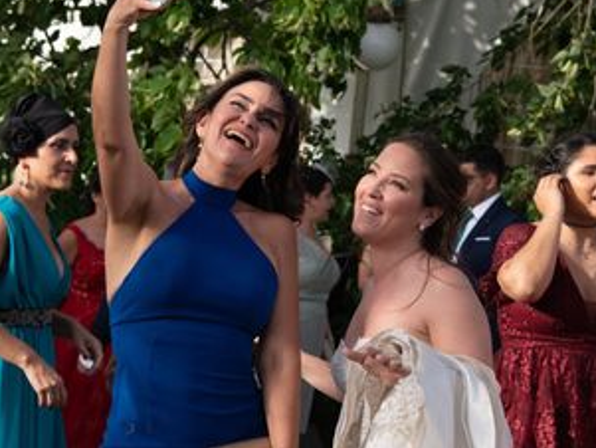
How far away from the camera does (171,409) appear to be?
15.4 feet

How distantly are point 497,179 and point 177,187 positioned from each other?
5646 millimetres

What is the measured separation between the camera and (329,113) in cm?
1430

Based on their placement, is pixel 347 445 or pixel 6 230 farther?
pixel 6 230

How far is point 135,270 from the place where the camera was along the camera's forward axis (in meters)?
4.74

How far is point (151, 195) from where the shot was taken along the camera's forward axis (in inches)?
187

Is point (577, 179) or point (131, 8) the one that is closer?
point (131, 8)

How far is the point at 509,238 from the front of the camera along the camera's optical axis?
685 centimetres

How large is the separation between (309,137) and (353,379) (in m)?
7.99

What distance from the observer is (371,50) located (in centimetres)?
1351

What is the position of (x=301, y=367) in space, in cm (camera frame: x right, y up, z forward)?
(1, -37, 537)

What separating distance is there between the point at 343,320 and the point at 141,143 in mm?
1641

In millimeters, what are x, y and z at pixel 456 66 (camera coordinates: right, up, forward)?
(1023, 1017, 13439)

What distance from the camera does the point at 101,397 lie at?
11194 mm

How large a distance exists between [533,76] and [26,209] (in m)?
7.05

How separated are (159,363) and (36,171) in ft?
6.86

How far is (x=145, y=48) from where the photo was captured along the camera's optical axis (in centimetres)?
1279

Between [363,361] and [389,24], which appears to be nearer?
[363,361]

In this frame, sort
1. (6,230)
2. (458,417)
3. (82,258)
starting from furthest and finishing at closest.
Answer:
(82,258), (6,230), (458,417)

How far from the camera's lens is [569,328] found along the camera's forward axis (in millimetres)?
6646

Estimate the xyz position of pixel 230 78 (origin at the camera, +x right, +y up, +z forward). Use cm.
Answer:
(-16, 34, 490)

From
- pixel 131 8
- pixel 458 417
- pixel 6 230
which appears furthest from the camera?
pixel 6 230

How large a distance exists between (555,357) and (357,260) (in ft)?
19.4
